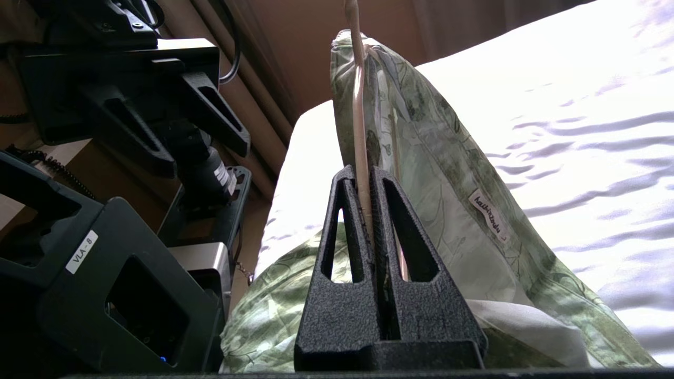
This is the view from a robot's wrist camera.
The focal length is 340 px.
Taking depth into account, the spot at pixel <617, 218> and the spot at pixel <169, 290> are 51.0 cm apart.
Comparing how far the spot at pixel <261, 152> and the spot at pixel <169, 290> are from the camera, the farther is the spot at pixel <261, 152>.
Weighing the spot at pixel <267, 66> against the spot at pixel <617, 218> for camera distance, the nearer is the spot at pixel <617, 218>.
The spot at pixel <652, 195> sits 35.7 cm from the camera.
Of the spot at pixel <644, 71> and the spot at pixel <316, 66>, the camera is farther from the spot at pixel <316, 66>.
